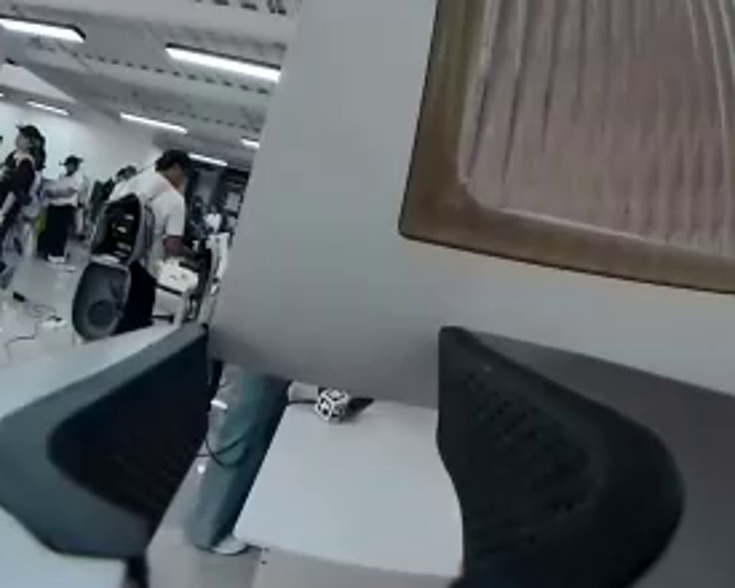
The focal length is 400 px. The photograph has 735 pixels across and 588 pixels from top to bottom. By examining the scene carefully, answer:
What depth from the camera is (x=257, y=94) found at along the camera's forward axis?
347.2cm

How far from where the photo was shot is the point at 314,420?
138.1 cm

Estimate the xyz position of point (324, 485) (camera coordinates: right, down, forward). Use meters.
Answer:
(-0.095, 0.472, 1.026)

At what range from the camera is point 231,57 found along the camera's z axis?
8.855 ft

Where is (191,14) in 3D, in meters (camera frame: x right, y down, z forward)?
(-1.433, -2.165, 2.510)

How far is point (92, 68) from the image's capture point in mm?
3291

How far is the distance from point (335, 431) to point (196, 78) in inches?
143.06

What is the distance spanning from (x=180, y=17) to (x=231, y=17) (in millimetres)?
458

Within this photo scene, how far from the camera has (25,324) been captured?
9.075 ft

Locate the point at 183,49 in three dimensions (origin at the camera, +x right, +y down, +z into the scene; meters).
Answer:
(-1.533, -1.928, 2.676)

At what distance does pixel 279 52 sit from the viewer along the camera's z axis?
3.049 meters

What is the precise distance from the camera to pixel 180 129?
390.3cm

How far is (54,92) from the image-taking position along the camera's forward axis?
348.4 centimetres

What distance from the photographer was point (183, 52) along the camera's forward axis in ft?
8.797
